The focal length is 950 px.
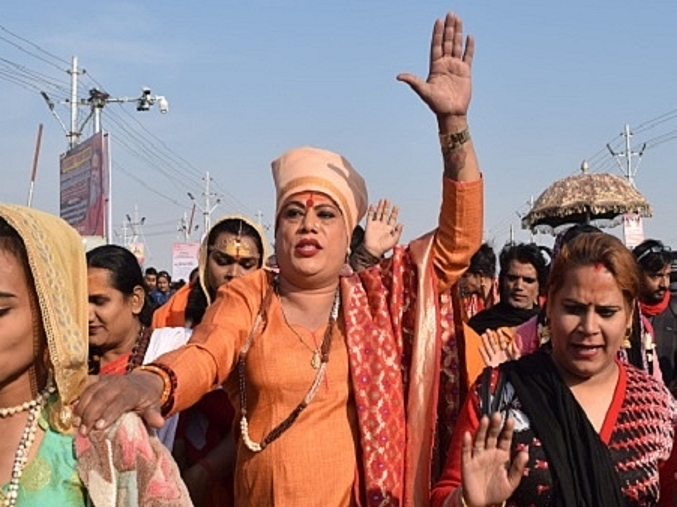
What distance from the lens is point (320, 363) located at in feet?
9.78

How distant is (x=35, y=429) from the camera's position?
2258 mm

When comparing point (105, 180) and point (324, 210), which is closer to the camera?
point (324, 210)

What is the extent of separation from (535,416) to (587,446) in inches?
6.3

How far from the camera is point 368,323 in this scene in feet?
10.1

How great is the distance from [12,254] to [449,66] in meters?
1.51

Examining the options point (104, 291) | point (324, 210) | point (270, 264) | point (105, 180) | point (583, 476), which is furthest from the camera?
point (105, 180)

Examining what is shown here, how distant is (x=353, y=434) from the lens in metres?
2.97

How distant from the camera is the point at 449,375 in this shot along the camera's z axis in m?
3.20

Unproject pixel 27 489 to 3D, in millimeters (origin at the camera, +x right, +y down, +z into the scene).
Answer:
(-728, 554, 2203)

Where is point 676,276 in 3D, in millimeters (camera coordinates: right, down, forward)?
(2997, 207, 8581)

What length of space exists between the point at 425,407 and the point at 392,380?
150 millimetres

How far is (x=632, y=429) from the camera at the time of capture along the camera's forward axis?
8.95ft

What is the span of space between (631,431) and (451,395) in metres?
0.66

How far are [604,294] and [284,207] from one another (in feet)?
3.45

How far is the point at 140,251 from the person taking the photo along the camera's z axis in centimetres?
3244

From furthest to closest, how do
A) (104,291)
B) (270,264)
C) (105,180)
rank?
(105,180) → (270,264) → (104,291)

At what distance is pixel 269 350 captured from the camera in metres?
2.99

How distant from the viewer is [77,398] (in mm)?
2295

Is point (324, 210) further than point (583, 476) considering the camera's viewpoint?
Yes

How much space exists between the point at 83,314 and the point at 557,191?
10.7 meters

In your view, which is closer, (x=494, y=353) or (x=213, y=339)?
(x=213, y=339)

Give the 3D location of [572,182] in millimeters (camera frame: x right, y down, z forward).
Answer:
(2995, -913, 12318)
